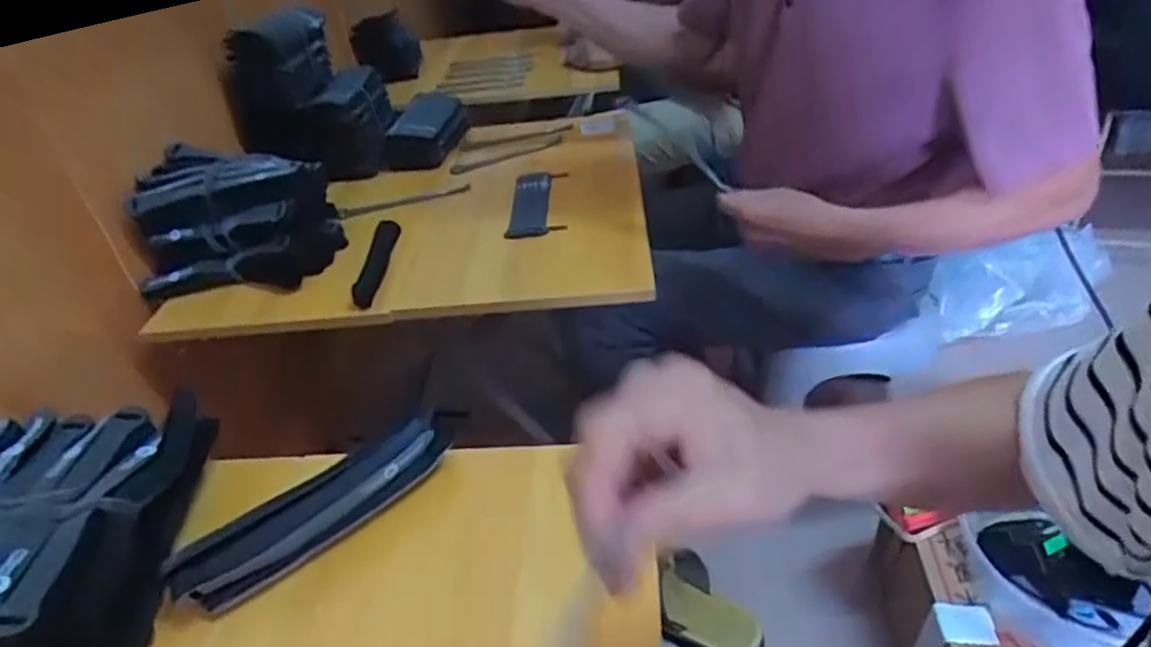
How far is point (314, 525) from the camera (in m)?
0.48
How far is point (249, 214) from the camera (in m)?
0.77
